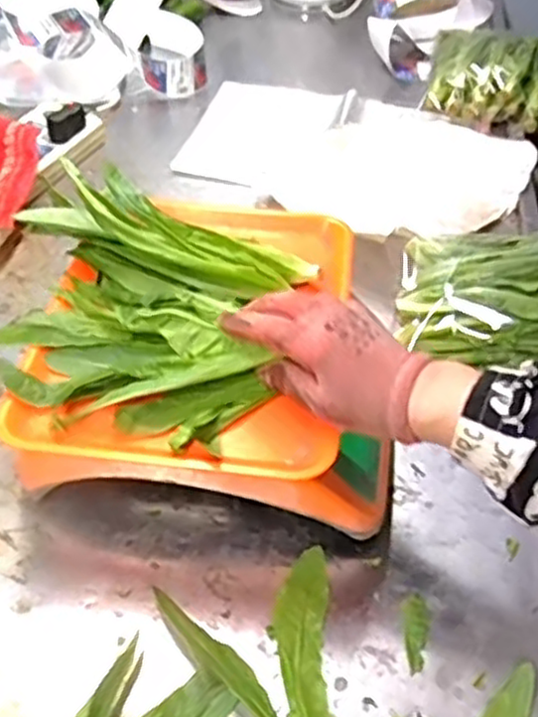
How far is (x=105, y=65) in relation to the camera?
1.041m

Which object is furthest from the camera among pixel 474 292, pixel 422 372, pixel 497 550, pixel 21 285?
pixel 21 285

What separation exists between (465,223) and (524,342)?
0.787 ft

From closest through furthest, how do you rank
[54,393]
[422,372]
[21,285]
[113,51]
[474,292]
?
[422,372], [54,393], [474,292], [21,285], [113,51]

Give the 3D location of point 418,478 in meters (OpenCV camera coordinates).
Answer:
(0.127, 0.102, 0.622)

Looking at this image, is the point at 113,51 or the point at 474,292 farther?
the point at 113,51

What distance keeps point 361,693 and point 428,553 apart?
0.414ft

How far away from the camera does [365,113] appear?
3.350 feet

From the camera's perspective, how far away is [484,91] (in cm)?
99.3

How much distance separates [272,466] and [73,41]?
0.823m

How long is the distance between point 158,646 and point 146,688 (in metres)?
0.028

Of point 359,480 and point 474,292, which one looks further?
point 474,292

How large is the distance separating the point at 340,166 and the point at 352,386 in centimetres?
53.3

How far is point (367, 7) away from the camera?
120.2cm

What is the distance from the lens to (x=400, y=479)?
0.621 metres

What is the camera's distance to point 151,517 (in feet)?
1.953

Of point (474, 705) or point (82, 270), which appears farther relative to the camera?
point (82, 270)

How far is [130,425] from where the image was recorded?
50.5 centimetres

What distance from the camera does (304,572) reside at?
55.4 cm

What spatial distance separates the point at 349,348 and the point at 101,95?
2.376 feet

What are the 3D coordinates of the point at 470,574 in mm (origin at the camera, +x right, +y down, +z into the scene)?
(156, 167, 566)

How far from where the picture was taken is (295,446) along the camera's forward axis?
506 mm

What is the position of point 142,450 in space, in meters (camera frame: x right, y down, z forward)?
(-0.085, 0.061, 0.493)
